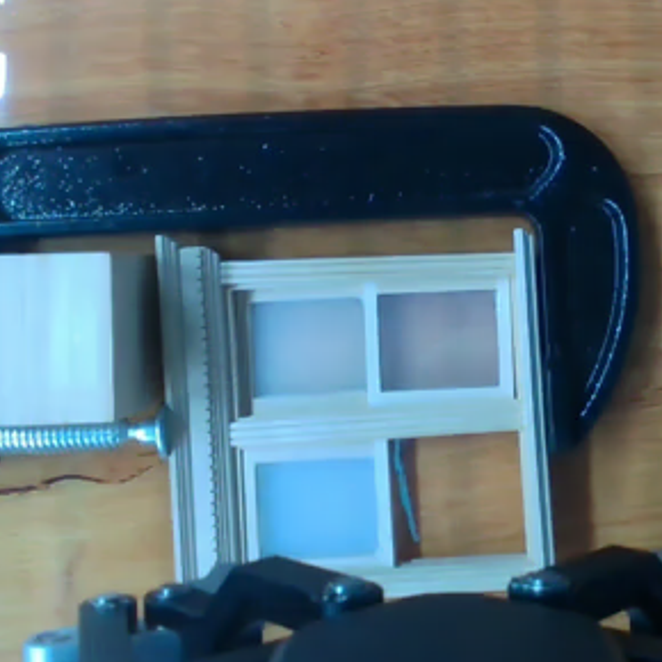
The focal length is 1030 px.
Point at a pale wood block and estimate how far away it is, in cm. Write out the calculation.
Pixel: (49, 316)
Opposite edges: (47, 254), (52, 422)
Apparent size = sqrt((52 - 47)^2 + (422 - 254)^2) = 168 px
Actual size ≈ 6.0 cm
Depth = focal length * actual size / apparent size = 1030 * 6.0 / 168 = 36.8 cm
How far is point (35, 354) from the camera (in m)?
0.37
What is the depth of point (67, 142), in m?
0.41
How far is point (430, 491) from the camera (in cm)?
42.6
